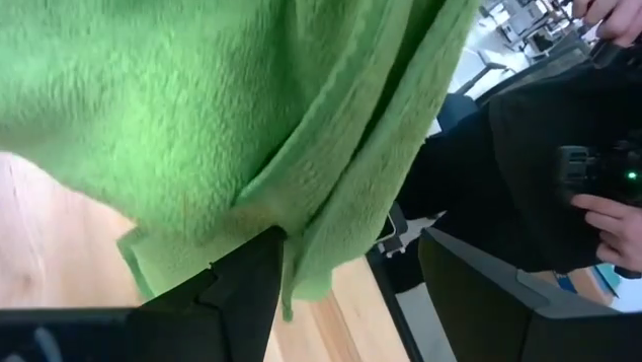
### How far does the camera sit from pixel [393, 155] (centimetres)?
Depth: 9 centimetres.

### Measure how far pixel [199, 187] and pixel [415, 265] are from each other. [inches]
Approximately 39 inches.

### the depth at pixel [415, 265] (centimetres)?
Approximately 99 centimetres.

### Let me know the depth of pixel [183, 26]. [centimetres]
Its depth is about 8 centimetres.

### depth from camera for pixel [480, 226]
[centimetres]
Roughly 82 centimetres.

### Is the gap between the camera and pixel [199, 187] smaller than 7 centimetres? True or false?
false

